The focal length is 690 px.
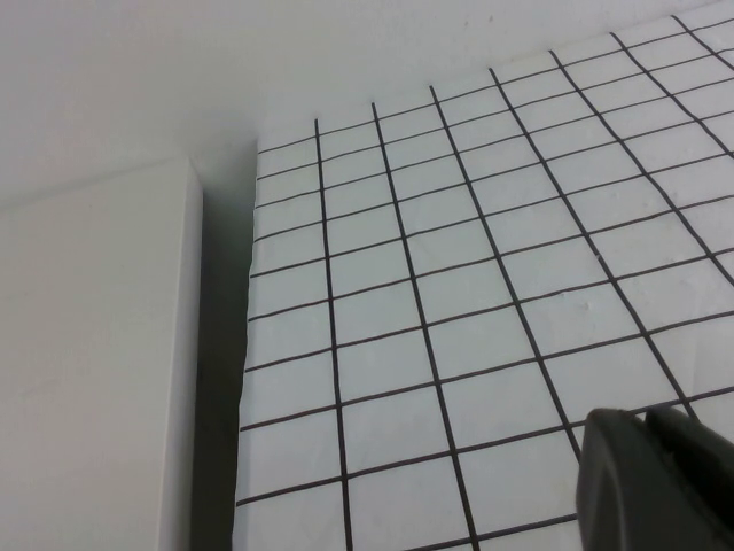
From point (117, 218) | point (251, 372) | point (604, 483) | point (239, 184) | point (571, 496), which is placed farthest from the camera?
point (239, 184)

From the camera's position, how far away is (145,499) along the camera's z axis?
32.1cm

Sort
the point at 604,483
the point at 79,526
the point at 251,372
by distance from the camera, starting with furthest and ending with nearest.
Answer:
the point at 251,372
the point at 79,526
the point at 604,483

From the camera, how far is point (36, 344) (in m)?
0.431

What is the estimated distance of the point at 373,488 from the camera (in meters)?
0.295

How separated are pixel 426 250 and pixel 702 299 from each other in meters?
0.148

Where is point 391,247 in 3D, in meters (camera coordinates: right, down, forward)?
(0.018, -0.023, 0.417)

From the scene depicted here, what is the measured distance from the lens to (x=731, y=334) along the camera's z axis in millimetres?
308

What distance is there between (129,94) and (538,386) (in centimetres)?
39.2

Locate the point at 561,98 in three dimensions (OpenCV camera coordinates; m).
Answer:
(0.142, -0.133, 0.496)

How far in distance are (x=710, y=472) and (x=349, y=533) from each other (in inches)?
8.44

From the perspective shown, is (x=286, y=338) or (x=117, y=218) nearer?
(x=286, y=338)

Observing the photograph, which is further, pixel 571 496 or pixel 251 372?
pixel 251 372

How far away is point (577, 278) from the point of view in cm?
35.8

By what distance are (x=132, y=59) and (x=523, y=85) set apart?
0.292 metres

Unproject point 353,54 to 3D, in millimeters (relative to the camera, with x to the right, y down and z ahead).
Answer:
(-7, -177, 534)

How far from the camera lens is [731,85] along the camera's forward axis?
17.79 inches

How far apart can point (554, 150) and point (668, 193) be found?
0.275 feet

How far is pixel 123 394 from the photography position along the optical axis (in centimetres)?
37.8

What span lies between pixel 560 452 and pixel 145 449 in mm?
198

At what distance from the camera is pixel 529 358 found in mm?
326

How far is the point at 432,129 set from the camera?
1.675ft

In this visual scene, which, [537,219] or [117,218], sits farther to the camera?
[117,218]
